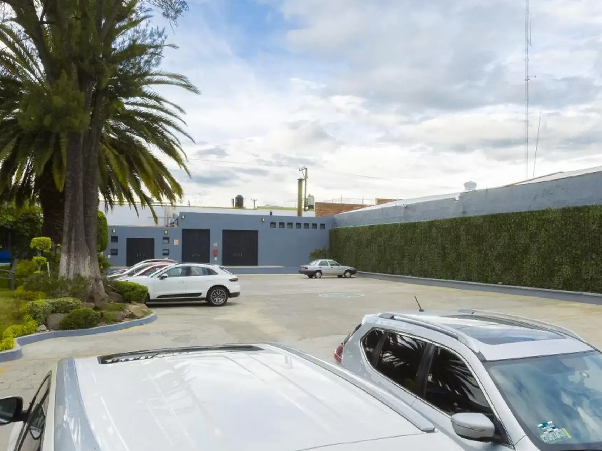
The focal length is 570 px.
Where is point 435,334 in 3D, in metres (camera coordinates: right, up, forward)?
(1.00, -0.80, 4.08)

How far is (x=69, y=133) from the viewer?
15670 mm

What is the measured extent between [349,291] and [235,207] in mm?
47001

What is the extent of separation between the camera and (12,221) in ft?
100

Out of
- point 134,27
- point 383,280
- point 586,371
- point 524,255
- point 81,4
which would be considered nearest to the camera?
point 586,371

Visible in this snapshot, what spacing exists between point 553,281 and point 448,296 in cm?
404

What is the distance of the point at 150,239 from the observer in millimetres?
42294

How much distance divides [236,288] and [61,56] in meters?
8.73

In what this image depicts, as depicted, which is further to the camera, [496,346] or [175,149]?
[175,149]

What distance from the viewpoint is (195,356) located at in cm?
279

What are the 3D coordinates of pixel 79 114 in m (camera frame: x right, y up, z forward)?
(-5.49, 2.78, 14.77)

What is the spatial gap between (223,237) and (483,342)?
1610 inches

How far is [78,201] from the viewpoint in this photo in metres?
15.9

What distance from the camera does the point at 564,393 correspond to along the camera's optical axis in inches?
134

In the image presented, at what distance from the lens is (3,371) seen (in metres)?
9.29

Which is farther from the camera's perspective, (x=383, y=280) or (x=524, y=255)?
(x=383, y=280)

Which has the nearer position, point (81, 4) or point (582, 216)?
point (81, 4)

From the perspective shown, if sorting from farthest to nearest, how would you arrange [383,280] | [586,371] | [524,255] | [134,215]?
[134,215] → [383,280] → [524,255] → [586,371]

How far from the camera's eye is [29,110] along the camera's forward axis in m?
14.8

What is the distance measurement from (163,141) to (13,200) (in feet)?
22.8

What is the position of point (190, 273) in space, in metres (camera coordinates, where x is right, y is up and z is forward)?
(-3.63, -1.61, 19.22)

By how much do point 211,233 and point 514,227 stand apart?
2595 cm

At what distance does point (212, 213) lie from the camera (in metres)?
44.3
